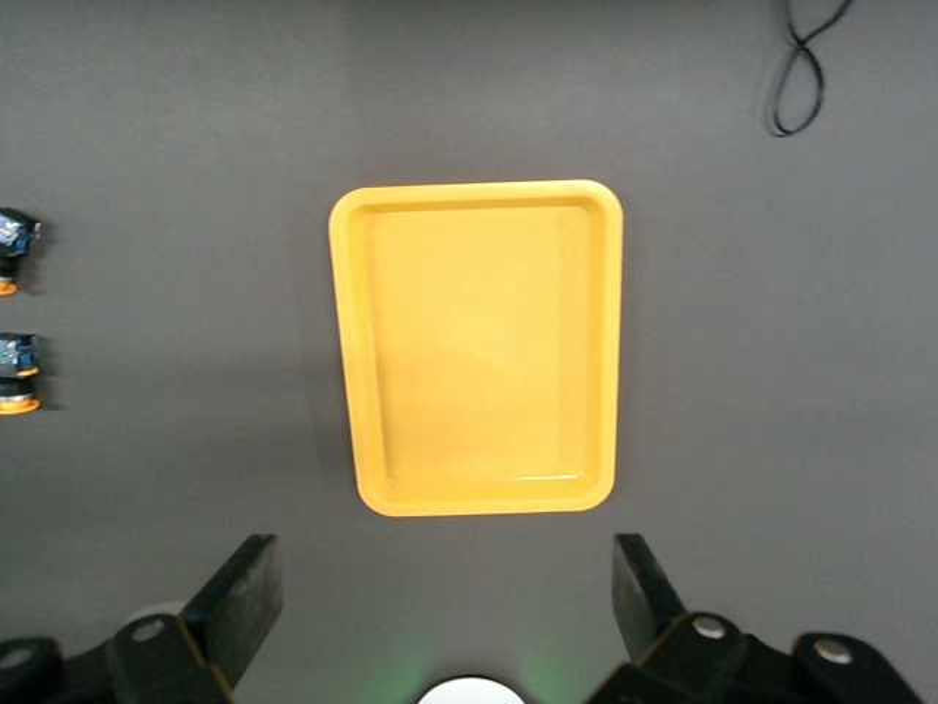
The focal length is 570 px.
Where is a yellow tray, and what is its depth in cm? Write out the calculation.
Pixel: (479, 289)
Edges: (475, 185), (485, 512)
Apparent size = √((485 − 475)² + (512 − 185)²) = 327 px
True size ≈ 33.0 cm
Distance = focal length × true size ÷ apparent size = 570 × 33.0 ÷ 327 = 57.5 cm
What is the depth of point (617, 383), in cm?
55.6
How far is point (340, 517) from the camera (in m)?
0.631
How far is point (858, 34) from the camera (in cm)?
49.2
